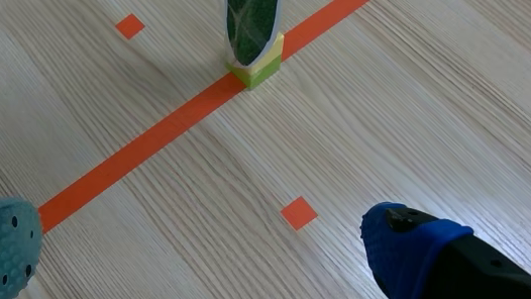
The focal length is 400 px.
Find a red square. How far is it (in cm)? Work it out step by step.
Position in the image: (298, 213)
Opposite edges: (288, 221), (309, 205)
Span in pixels = sqrt((309 - 288)**2 + (221 - 205)**2) = 26 px
True span ~ 2.0 cm
Depth = focal length * true span / span in pixels = 400 * 2.0 / 26 = 30.8 cm
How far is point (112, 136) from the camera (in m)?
0.309
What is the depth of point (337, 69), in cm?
32.4
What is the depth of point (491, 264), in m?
0.079
